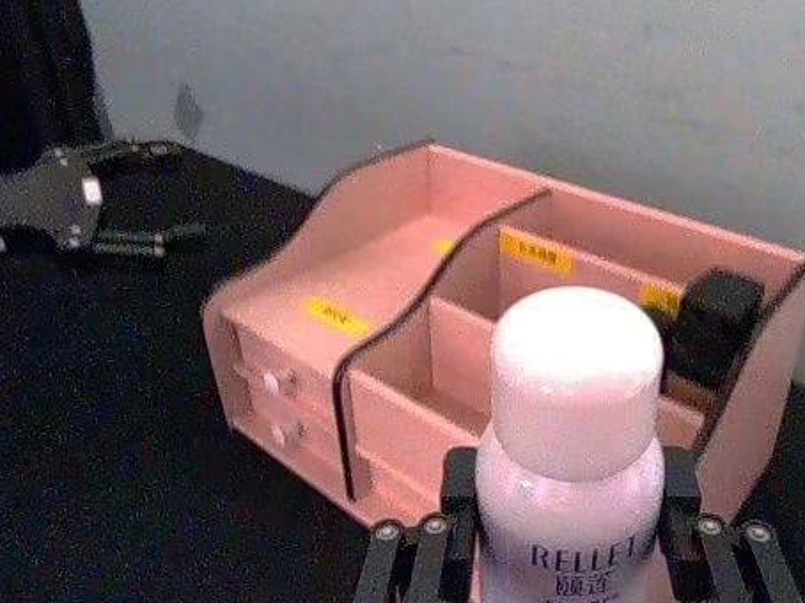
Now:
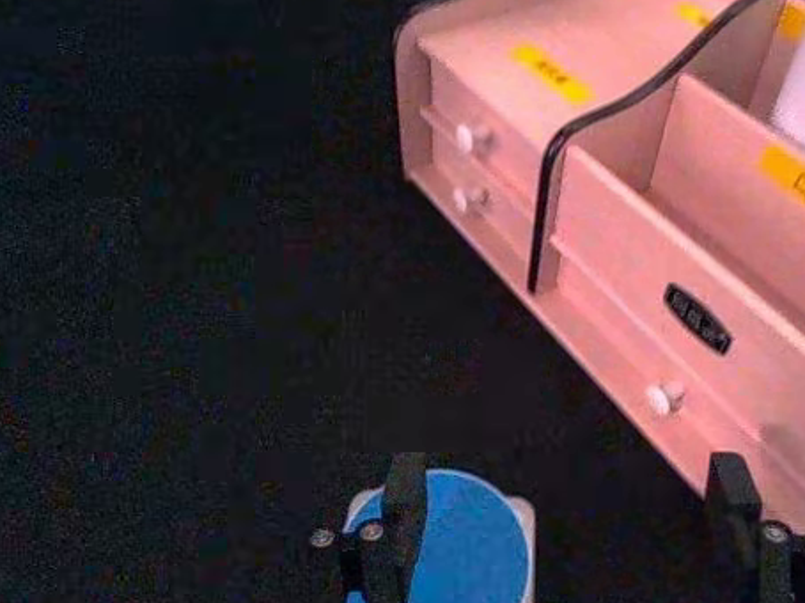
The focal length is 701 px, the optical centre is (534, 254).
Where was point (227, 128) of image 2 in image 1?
[50, 422]
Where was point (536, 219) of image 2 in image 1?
[339, 436]
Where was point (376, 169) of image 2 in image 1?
[201, 427]
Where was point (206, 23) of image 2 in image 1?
[20, 330]
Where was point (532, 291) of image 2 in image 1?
[352, 498]
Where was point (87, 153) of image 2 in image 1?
out of view
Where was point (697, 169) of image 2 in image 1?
[460, 365]
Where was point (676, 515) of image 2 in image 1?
out of view
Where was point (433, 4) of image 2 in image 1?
[230, 280]
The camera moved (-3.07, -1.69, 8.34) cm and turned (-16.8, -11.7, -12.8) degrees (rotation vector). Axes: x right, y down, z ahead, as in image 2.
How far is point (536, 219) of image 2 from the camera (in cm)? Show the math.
Match in image 1: (339, 436)
Lens distortion: small
Without the rotation = (339, 436) rotated by (16.8, 11.7, 12.8) degrees = (479, 196)
Shift in x = 479 - 536 = -57 px
Pixels from centre = 479 - 534 = -55 px
Depth = (focal length * move right - pixels from centre * move ahead) / shift = (701 * (-3.07) - (-55) * 8.34) / (-57) = (-2152.07 - (-458.7)) / (-57) = -1693.37 / (-57) = 29.7 cm
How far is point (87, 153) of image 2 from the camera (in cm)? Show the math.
Match in image 1: out of view, so can't triangulate
Depth: about 37.1 cm
